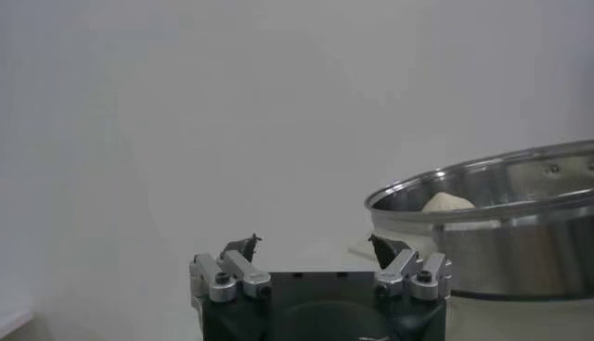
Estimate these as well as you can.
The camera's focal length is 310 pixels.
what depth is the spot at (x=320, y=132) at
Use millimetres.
About 648 millimetres.
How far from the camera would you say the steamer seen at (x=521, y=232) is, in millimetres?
About 215 millimetres.
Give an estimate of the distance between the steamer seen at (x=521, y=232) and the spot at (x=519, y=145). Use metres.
About 0.663 metres.
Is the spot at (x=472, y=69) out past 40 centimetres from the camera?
Yes.
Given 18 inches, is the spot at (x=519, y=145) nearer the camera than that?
No.
